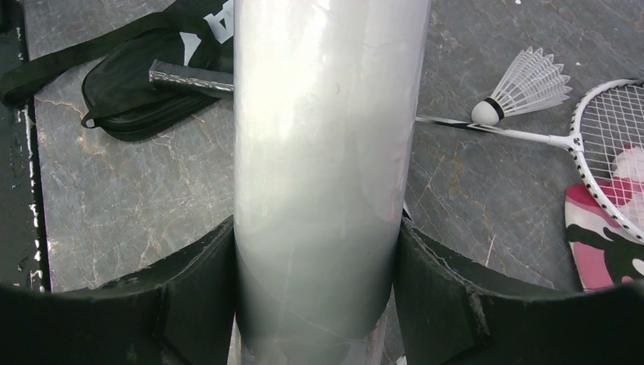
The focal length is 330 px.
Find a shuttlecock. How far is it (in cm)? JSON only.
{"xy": [531, 90], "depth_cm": 30.4}
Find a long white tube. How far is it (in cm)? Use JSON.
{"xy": [329, 52], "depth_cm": 8.6}
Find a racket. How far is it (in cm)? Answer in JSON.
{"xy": [607, 125], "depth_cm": 33.4}
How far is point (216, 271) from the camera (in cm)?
10.2
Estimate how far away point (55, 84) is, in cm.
35.4
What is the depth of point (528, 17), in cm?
37.1
